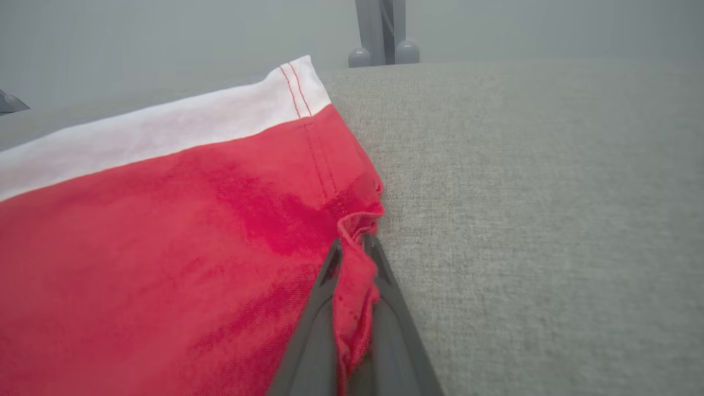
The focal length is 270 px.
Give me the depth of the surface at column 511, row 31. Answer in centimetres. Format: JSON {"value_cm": 39.5}
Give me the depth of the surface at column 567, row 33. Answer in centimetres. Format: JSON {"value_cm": 37.8}
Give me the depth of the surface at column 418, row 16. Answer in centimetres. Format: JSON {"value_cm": 40.6}
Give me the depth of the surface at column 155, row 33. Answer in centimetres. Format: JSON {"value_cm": 49.4}
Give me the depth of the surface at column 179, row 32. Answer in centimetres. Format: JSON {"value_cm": 48.5}
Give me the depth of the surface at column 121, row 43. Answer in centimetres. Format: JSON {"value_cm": 52.3}
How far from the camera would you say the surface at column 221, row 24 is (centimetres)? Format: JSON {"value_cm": 46.0}
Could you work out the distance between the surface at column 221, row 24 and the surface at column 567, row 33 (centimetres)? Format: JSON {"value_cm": 54.9}
